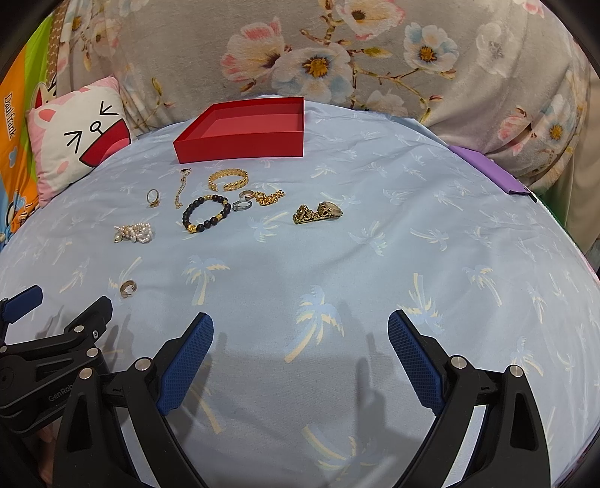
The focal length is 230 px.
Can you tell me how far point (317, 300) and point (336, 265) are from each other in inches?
1.59

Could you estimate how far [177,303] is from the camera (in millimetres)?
159

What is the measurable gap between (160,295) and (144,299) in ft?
0.053

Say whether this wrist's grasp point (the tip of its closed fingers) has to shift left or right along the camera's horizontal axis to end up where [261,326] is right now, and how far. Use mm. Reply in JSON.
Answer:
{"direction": "left", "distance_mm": 29}

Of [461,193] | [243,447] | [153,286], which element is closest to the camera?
[243,447]

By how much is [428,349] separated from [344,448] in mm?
77

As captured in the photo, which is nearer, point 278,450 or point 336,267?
point 278,450

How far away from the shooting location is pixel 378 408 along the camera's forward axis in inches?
4.29

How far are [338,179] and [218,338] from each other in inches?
10.40

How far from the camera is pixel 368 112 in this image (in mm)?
546

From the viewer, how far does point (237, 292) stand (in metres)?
0.171

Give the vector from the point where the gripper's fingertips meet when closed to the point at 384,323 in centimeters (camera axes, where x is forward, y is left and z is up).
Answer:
(2.3, -5.8, -1.4)

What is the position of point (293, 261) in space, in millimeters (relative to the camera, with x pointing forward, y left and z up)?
(197, 7, -8)

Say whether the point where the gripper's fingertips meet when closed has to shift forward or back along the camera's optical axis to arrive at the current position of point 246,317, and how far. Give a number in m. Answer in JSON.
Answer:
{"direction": "forward", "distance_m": 0.026}

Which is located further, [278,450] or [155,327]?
[155,327]

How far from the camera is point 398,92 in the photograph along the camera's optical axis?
49.6 cm

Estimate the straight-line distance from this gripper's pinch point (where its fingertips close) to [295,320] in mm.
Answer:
28

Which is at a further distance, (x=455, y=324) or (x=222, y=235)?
(x=222, y=235)

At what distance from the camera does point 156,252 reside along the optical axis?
0.201 metres

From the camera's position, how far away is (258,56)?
17.30 inches

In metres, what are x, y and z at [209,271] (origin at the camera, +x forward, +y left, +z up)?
(0.185, 0.078, -0.017)

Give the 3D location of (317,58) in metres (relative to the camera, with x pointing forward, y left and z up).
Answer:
(0.443, -0.041, 0.499)

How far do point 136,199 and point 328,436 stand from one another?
372 millimetres

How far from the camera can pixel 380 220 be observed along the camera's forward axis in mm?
244

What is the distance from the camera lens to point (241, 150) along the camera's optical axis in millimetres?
367

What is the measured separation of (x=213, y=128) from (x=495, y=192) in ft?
2.196

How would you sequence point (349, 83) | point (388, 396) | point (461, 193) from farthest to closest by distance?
1. point (349, 83)
2. point (461, 193)
3. point (388, 396)
